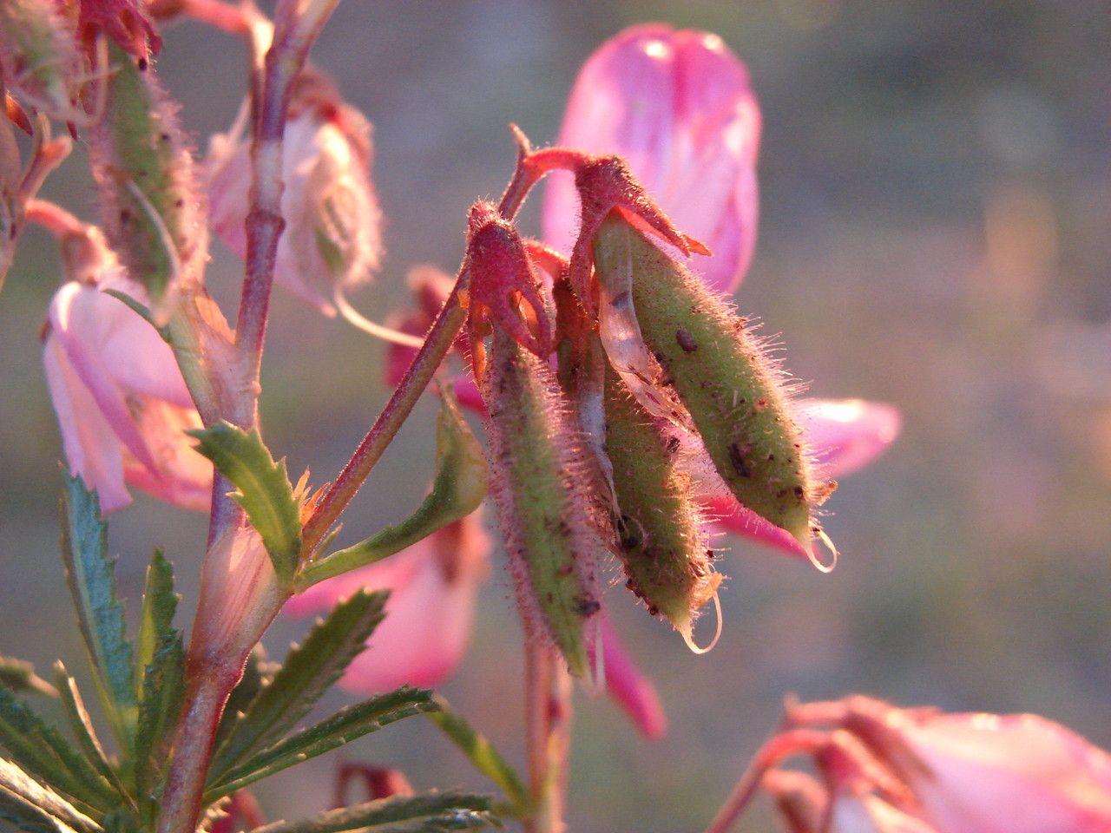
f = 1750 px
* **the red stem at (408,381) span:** 1.8 cm.
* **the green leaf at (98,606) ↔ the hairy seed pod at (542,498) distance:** 2.3 cm.
